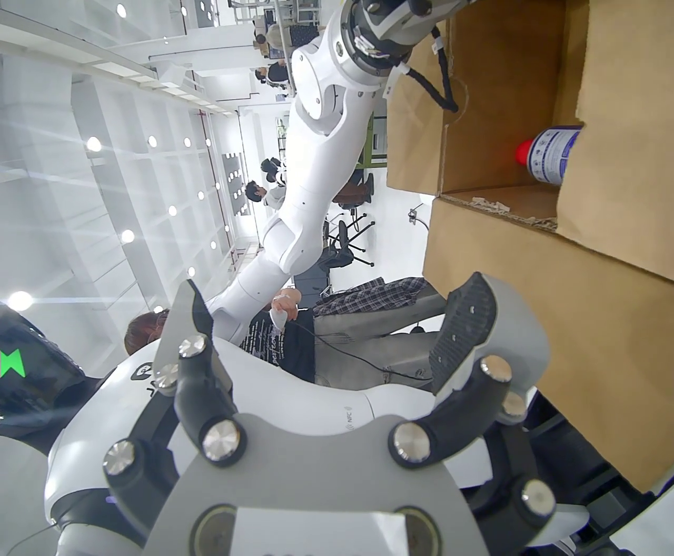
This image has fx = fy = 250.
Which is further off, point column 53, row 269 or point column 330, row 133? Use a full sentence.
Out of point column 53, row 269 and point column 330, row 133, the one further from the camera is point column 53, row 269.

Which is at a greater distance from the camera, point column 103, row 125 or point column 334, row 404? Use a full sentence.
Out of point column 103, row 125 and point column 334, row 404, the one further from the camera is point column 103, row 125.

how far away is point column 502, row 277 from point column 131, row 470
Use a full sentence.
The straight-line distance between point column 131, row 470 and point column 502, row 277 is 27.5 cm.

What's the range from the camera to point column 502, row 277? Use a full sentence.
Point column 502, row 277 appears at a camera distance of 22.7 cm.

i need the depth for point column 131, row 470
Use a full sentence.
The depth of point column 131, row 470 is 6.0 cm.

Camera distance of point column 348, row 166? Use a full sentence.
The distance from the camera to point column 348, row 166 is 33.8 cm.

